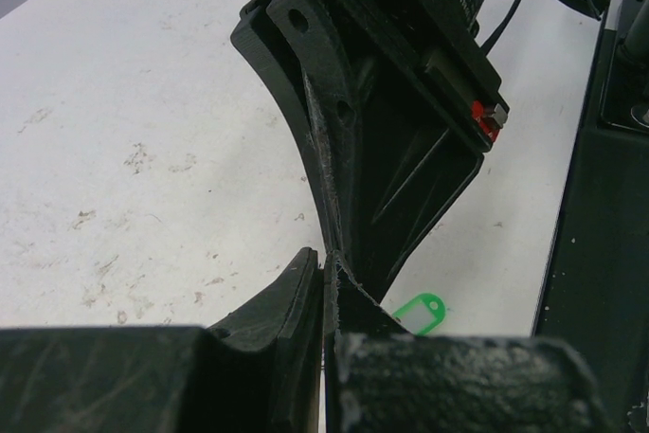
1. What lateral offset separates the green tag at (421, 315) from the gripper's fingertips?
A. right: 60 mm
B. left: 60 mm
A
2. please estimate depth for the green tag at (421, 315)
A. 271 mm
B. 180 mm
A
